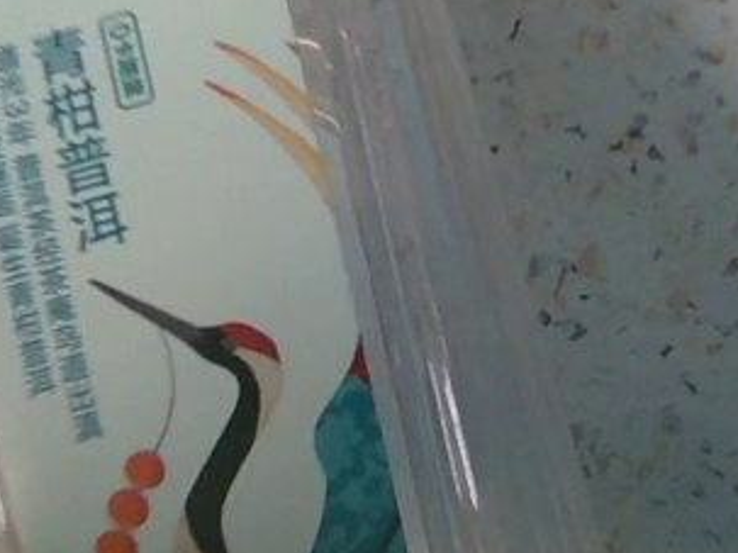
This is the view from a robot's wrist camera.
Q1. Where along the depth axis is the spot at pixel x=103, y=278, counting from the camera? Reply in plain English.
A1. From where the picture was taken, the spot at pixel x=103, y=278 is about 7.3 centimetres away.

Q2. Where along the depth axis is the spot at pixel x=47, y=135, counting from the camera? Reply in plain English.
A2. From where the picture was taken, the spot at pixel x=47, y=135 is about 7.4 centimetres away.

Q3. Where along the depth axis is the spot at pixel x=668, y=466, counting from the camera? Reply in plain English.
A3. From where the picture was taken, the spot at pixel x=668, y=466 is about 13.0 centimetres away.

Q4. Where along the depth axis is the spot at pixel x=512, y=434, counting from the camera? Reply in plain English.
A4. From where the picture was taken, the spot at pixel x=512, y=434 is about 12.9 centimetres away.

